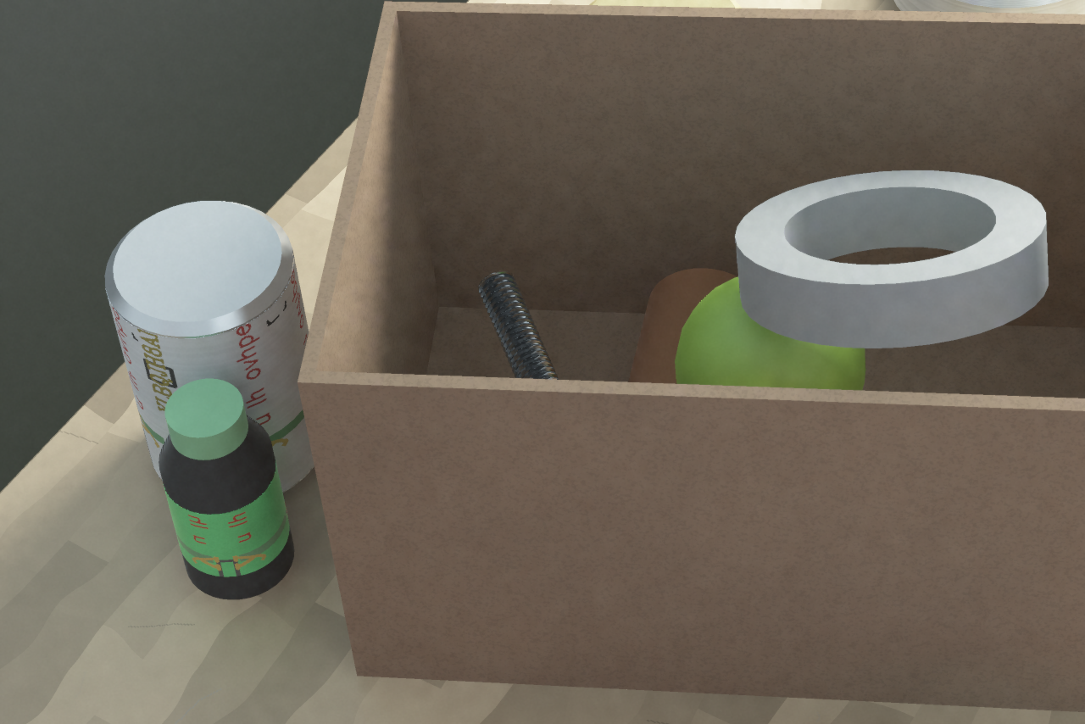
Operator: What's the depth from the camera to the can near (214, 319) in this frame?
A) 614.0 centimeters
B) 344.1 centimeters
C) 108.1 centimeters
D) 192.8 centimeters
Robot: C)
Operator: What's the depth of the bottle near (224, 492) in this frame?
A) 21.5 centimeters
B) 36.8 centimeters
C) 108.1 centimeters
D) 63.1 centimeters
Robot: C)
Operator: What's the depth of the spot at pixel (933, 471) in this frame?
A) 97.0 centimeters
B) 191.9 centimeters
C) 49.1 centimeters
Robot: A)
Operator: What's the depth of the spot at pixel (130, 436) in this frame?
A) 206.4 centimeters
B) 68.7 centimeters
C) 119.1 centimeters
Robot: C)
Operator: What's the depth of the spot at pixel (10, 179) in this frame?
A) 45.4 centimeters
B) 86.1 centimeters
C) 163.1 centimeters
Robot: C)
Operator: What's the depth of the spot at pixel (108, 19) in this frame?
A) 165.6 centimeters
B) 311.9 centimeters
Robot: A)
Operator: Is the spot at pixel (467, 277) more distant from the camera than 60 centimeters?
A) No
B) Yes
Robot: B)
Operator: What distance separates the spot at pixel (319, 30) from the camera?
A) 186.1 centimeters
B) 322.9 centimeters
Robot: A)
